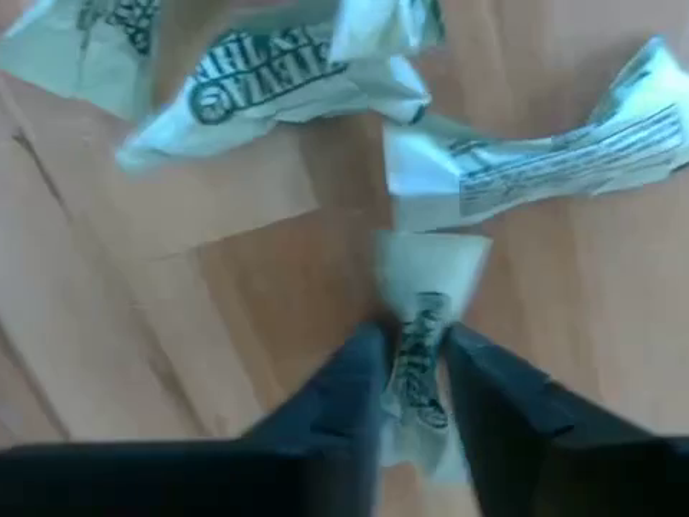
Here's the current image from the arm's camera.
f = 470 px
* **range to the surface at (505, 157):** 0.09 m
* **the surface at (480, 290) distance to camera:** 0.10 m
* **point-to-point distance the surface at (480, 290)–the surface at (63, 269):** 0.10 m
* **the surface at (114, 144) depth value:** 0.10 m
* **3D dist the surface at (116, 124) to the surface at (505, 157):** 0.08 m
* **direct distance the surface at (114, 144)–the surface at (541, 318):** 0.10 m
* **the surface at (116, 124) camera distance:** 0.10 m
* **the surface at (63, 269) camera range:** 0.12 m
